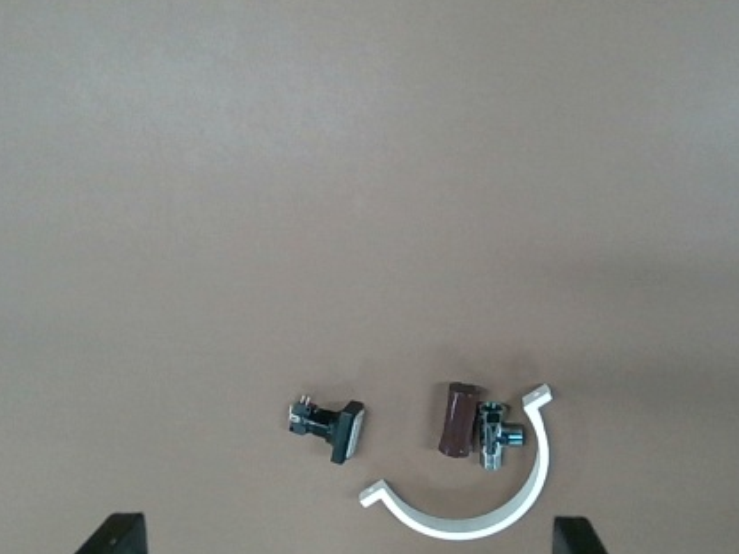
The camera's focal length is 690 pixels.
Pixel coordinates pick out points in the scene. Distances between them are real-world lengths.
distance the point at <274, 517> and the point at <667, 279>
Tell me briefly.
Straight line: 42.2 cm.
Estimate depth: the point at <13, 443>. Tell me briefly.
Approximately 66.9 cm.
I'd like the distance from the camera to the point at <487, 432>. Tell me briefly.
Estimated at 60.5 cm.
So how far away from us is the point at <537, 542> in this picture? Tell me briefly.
Around 63.4 cm.
